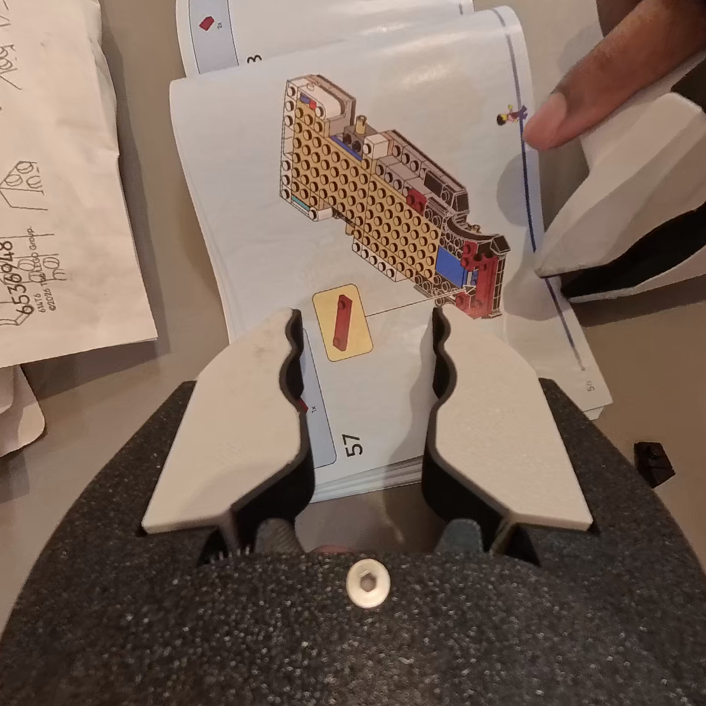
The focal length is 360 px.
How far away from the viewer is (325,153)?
5.11 inches

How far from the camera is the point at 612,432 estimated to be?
0.441ft

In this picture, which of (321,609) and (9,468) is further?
(9,468)

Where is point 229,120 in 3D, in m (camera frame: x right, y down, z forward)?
(-0.044, -0.084, 0.128)

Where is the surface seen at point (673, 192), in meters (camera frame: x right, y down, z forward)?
(0.082, -0.041, 0.086)

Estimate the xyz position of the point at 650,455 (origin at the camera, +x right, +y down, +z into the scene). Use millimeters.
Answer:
(109, 37, 128)

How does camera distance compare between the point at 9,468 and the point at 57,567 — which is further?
the point at 9,468

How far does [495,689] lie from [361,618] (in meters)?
0.017

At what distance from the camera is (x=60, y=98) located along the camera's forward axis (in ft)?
0.425

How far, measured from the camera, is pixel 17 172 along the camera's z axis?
123 millimetres

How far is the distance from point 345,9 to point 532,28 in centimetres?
9.0

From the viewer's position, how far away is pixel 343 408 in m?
0.140

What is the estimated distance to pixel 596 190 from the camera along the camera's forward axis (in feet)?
0.311

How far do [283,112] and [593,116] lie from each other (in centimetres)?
10.1

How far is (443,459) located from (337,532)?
0.082m

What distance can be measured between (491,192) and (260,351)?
0.346 ft

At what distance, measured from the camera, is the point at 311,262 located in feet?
0.460

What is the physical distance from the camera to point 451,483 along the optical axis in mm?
69

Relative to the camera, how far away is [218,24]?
0.500 feet

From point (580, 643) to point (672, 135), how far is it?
0.338ft
